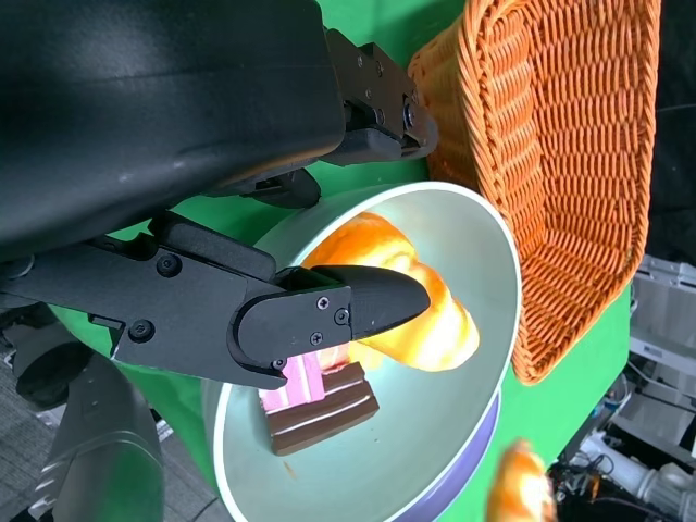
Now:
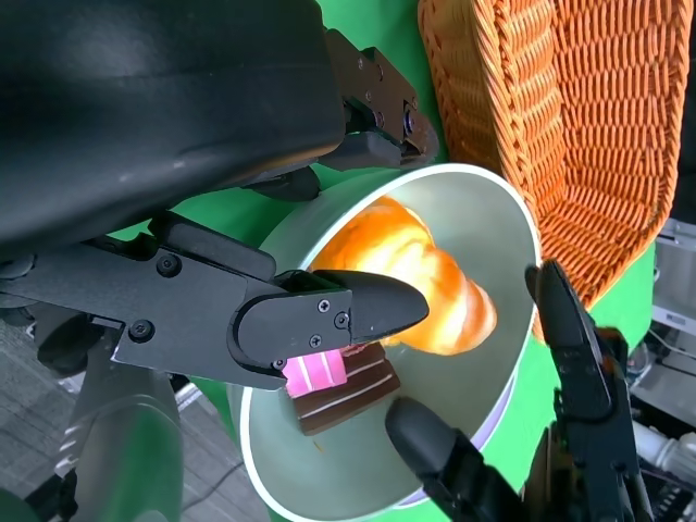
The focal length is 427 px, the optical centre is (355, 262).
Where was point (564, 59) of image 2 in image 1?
[543, 115]
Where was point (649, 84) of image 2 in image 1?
[621, 141]
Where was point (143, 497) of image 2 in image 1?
out of view
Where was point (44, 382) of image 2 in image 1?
[18, 411]
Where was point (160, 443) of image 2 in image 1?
[141, 480]
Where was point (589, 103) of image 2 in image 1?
[567, 155]
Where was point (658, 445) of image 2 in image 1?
[639, 476]
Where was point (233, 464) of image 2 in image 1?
[211, 497]
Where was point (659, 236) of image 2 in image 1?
[635, 271]
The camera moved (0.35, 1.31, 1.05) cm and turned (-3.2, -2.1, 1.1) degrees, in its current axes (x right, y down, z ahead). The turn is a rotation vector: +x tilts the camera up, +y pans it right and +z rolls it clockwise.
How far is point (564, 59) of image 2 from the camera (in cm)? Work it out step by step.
Match in image 1: (543, 115)
Lens distortion: small
With the camera's turn undone = (543, 115) rotated by (3.2, 2.1, -1.1) degrees = (563, 81)
Shift in y = 81 - 59 = 22 px
Pixels from centre = 81 - 262 = -181 px
Depth = (focal length * move down - pixels from centre * move ahead) / shift = (427 * 1.31 - (-181) * 1.05) / 22 = (559.37 - (-190.05)) / 22 = 749.42 / 22 = 34.1 cm
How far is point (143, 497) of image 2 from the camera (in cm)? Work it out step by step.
Match in image 1: out of view, so can't triangulate
Depth: about 33.7 cm
